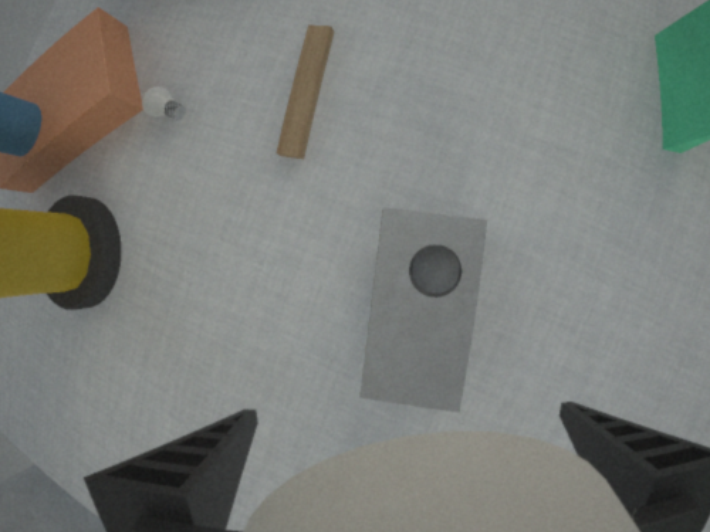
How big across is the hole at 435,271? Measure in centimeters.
2.4 cm
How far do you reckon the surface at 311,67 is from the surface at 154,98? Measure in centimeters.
11.3 cm
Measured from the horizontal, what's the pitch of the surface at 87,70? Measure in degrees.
0 deg
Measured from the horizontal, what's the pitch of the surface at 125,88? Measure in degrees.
90 deg
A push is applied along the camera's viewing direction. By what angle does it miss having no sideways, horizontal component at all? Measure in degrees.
11 deg
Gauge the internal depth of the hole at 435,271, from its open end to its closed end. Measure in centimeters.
2.7 cm
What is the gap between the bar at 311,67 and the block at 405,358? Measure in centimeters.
7.0 cm
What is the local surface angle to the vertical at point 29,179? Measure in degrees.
0 deg
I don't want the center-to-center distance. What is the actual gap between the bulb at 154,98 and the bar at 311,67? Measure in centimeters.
7.7 cm
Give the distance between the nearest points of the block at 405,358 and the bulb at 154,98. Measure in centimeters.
16.6 cm
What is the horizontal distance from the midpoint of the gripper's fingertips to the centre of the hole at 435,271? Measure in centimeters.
4.2 cm
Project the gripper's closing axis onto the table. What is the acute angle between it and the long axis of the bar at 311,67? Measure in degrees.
78 deg
